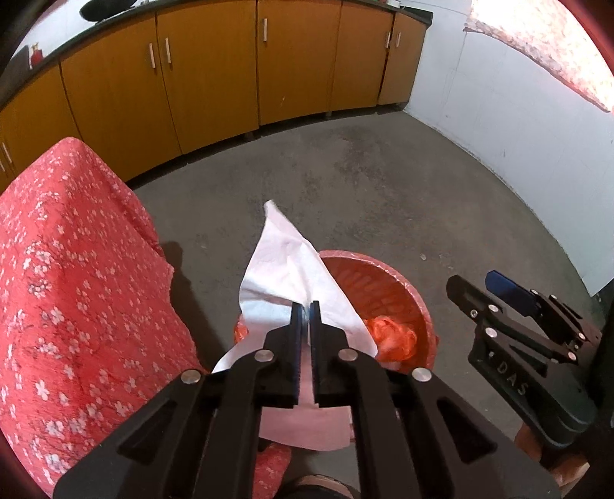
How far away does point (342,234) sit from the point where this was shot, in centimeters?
73.4 centimeters
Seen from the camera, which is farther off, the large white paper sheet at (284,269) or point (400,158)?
point (400,158)
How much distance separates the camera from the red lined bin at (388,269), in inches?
13.9 inches
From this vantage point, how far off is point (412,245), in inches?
28.5 inches
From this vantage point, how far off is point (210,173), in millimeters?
885 millimeters
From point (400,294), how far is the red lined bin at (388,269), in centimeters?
4.6 centimeters
